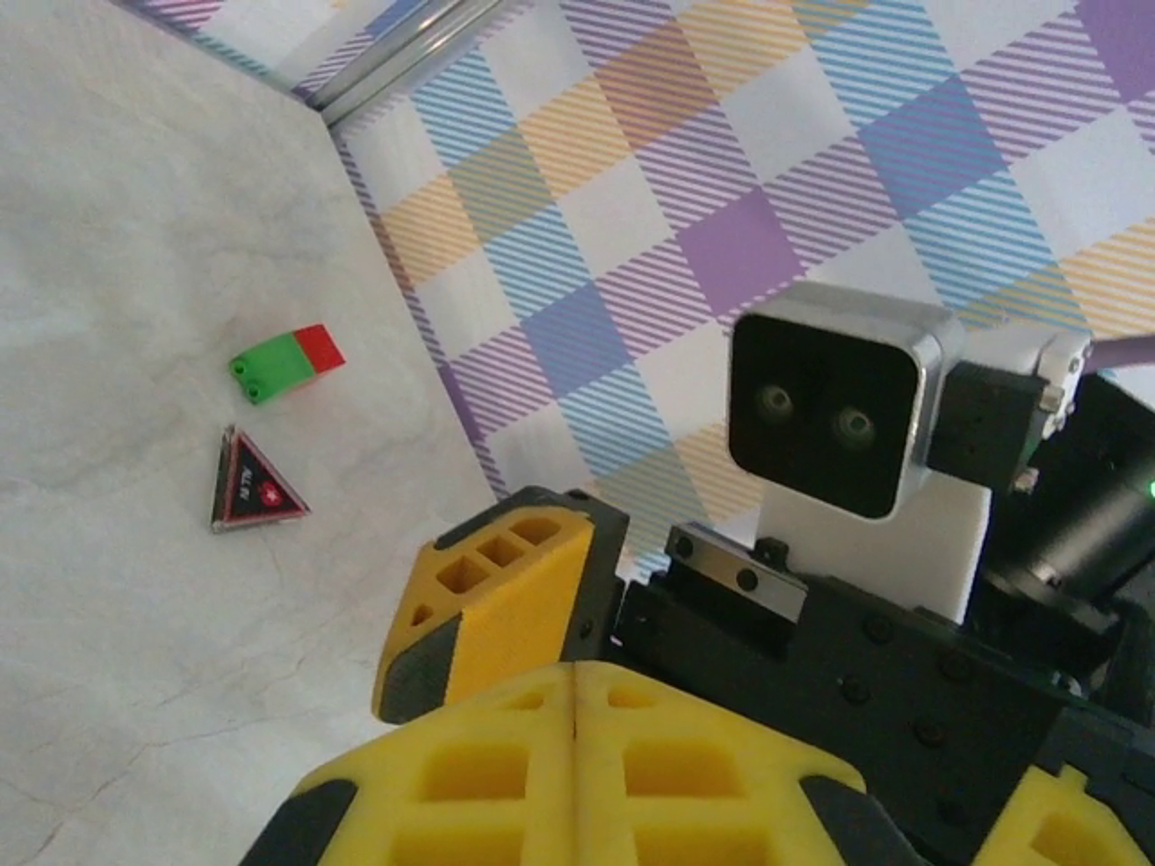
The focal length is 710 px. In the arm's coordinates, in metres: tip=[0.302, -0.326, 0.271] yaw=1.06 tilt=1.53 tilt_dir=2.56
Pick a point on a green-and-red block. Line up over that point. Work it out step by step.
Green-and-red block: at (282, 361)
Going straight down, the gripper lands: left of the image
Offset right in the image ≈ -0.003 m
Offset up in the image ≈ 0.339 m
Image right, in the arm's axes = (cos(yaw), sin(yaw)) = (cos(1.06), sin(1.06)) = (0.489, 0.872)
Image up, in the arm's axes = (-sin(yaw), cos(yaw)) = (-0.872, 0.489)
Move = offset right * image right + offset up * image up = -0.003 * (0.489, 0.872) + 0.339 * (-0.872, 0.489) = (-0.297, 0.163) m
Goal = tip + move = (0.302, -0.326) + (-0.297, 0.163) = (0.005, -0.163) m
Distance to move = sqrt((-0.297)^2 + 0.163^2) = 0.339 m
Lined up before the move (within 0.02 m)? 0.339 >= 0.02, so no
